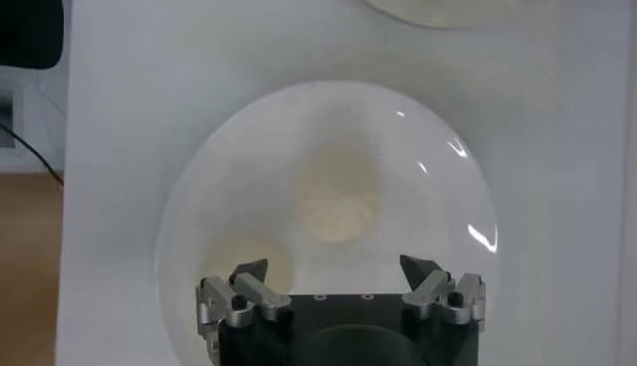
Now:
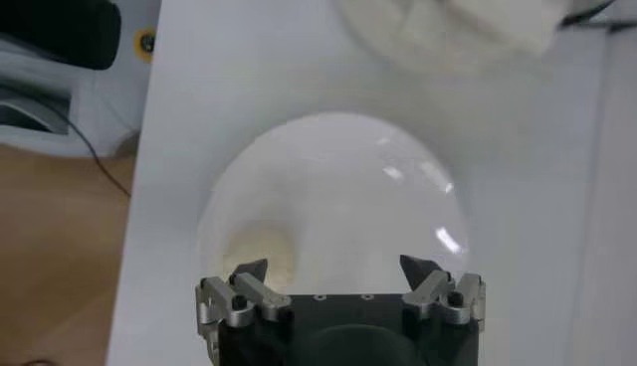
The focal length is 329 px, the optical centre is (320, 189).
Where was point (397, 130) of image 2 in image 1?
[402, 100]
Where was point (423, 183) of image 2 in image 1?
[438, 164]
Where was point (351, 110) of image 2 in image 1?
[342, 81]
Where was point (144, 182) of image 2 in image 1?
[76, 192]
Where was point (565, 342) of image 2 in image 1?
[613, 338]
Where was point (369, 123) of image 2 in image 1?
[367, 93]
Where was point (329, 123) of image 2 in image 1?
[316, 96]
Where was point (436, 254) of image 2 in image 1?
[460, 250]
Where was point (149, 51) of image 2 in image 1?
hidden
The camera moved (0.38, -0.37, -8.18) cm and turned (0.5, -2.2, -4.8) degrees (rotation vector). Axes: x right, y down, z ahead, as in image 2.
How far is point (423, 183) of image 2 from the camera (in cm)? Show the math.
Match in image 1: (438, 164)
Lens distortion: small
Without the rotation = (438, 164) rotated by (-0.5, 2.2, 4.8) degrees = (454, 177)
Shift in x = 454 - 423 = 31 px
Pixels from centre = 454 - 320 = 134 px
Depth = (focal length · move right - pixels from centre · move ahead) / shift = (329 · 0.38 - 134 · (-8.18)) / 31 = (125.02 - (-1096.12)) / 31 = 1221.14 / 31 = 39.4 cm
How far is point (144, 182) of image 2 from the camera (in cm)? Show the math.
Match in image 1: (76, 192)
Lens distortion: small
Without the rotation = (76, 192) rotated by (-0.5, 2.2, 4.8) degrees = (96, 175)
Shift in x = 96 - 144 = -48 px
Pixels from centre = 96 - 320 = -224 px
Depth = (focal length · move right - pixels from centre · move ahead) / shift = (329 · 0.38 - (-224) · (-8.18)) / (-48) = (125.02 - 1832.32) / (-48) = -1707.3 / (-48) = 35.6 cm
